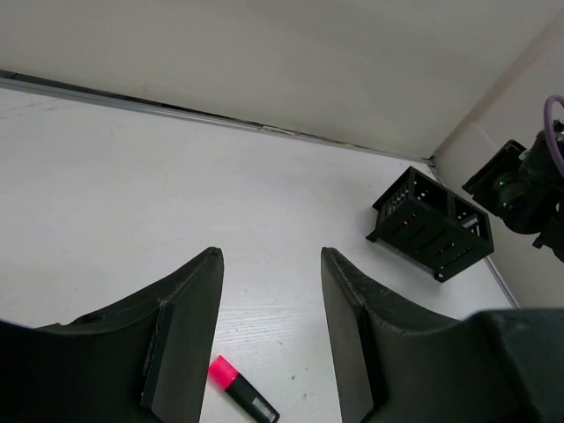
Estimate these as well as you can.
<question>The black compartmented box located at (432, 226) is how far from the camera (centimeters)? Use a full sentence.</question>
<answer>Relative to the camera, the black compartmented box located at (432, 226) sits at a depth of 60.8 cm.</answer>
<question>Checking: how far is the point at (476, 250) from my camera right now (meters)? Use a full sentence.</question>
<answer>Along the camera's viewing axis, the point at (476, 250) is 0.609 m out.</answer>
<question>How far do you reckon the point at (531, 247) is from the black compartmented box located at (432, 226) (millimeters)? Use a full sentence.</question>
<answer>distance from the point at (531, 247) to the black compartmented box located at (432, 226) is roughly 358 mm</answer>
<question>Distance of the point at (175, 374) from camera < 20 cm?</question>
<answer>Yes.</answer>
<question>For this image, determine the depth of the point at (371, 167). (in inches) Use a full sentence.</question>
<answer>The point at (371, 167) has a depth from the camera of 33.0 in.</answer>
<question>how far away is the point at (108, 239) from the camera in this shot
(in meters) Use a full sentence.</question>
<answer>In camera coordinates, the point at (108, 239) has a depth of 0.463 m.</answer>
